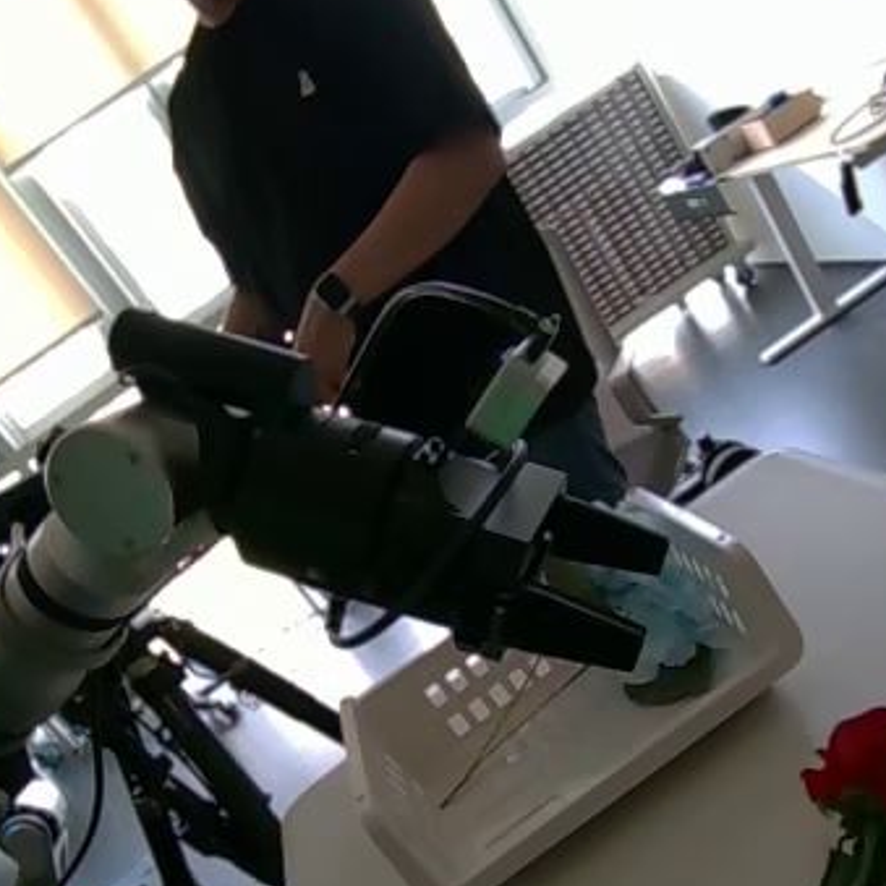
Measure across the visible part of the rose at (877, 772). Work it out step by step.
Actual size ≈ 6.4 cm
Endpoints: (875, 709), (879, 819)
Apparent size = √((879 - 875)² + (819 - 709)²) = 110 px
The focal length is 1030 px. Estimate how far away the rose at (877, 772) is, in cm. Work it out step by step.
Distance from the camera = focal length · actual size / apparent size = 1030 · 6.4 / 110 = 59.9 cm
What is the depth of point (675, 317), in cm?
486.6
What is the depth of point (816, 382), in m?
3.31
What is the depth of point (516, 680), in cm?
103.0
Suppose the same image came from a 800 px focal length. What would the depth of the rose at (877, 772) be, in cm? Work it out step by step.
Distance from the camera = focal length · actual size / apparent size = 800 · 6.4 / 110 = 46.5 cm
